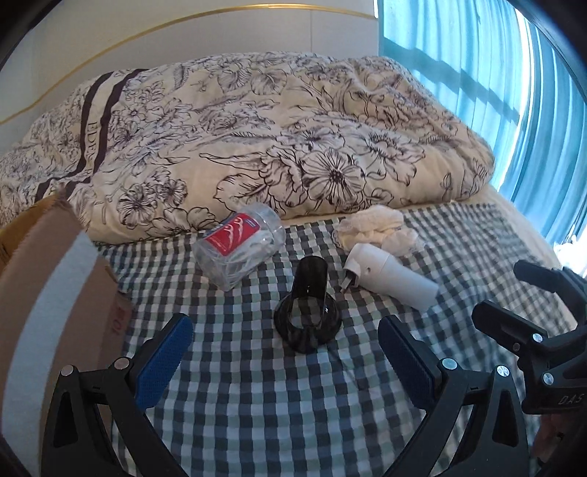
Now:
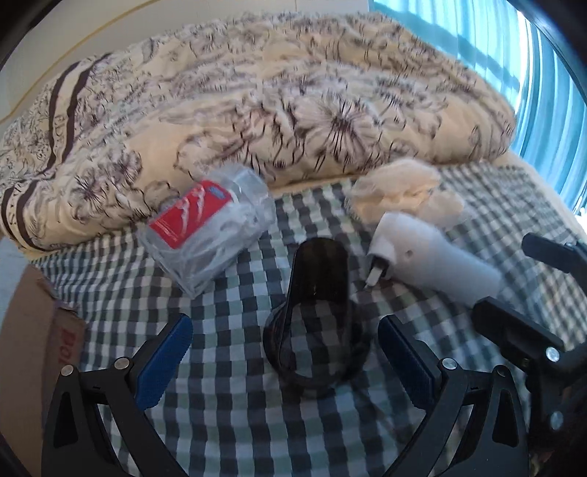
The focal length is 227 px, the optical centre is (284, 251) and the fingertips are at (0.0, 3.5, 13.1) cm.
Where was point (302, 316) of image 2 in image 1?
[298, 305]
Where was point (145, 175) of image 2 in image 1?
[189, 200]
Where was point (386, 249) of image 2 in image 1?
[354, 267]
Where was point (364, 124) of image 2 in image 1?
[353, 176]
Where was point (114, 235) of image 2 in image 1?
[156, 241]
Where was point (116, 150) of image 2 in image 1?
[161, 174]
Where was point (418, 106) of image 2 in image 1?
[400, 158]
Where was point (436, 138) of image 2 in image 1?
[410, 185]
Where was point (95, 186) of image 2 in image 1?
[143, 200]
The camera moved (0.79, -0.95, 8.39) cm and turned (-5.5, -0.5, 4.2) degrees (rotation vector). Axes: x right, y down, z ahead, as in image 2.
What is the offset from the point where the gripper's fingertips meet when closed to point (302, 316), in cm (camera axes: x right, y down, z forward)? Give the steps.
Match in image 1: (298, 305)
Lens distortion: small
Without the rotation = (298, 305) rotated by (5.5, 0.5, -4.2) degrees = (303, 281)
Disparity in y = 281 - 316 = -35 px
Pixels from centre = 281 - 251 = 30 px
Depth = (focal length * move down - pixels from centre * move ahead) / disparity = (227 * (-0.95) - 30 * 8.39) / (-35) = (-215.65 - 251.7) / (-35) = -467.35 / (-35) = 13.4 cm
Right of the camera: about 1.1 cm
Down from the camera: about 4.0 cm
From the fingertips = (right, down, depth) - fingertips = (1.1, 4.0, 13.4) - (0.0, 3.5, 13.1) = (1.1, 0.5, 0.3) cm
Between the fingers? yes
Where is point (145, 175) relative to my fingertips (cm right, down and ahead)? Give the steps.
Match in image 1: (189, 200)
Lens distortion: too large to triangulate
Estimated depth: about 17.7 cm
Right of the camera: about -13.2 cm
Down from the camera: about -7.2 cm
From the fingertips = (right, down, depth) - fingertips = (-13.2, -7.2, 17.7) - (0.0, 3.5, 13.1) = (-13.2, -10.7, 4.6) cm
Between the fingers? no
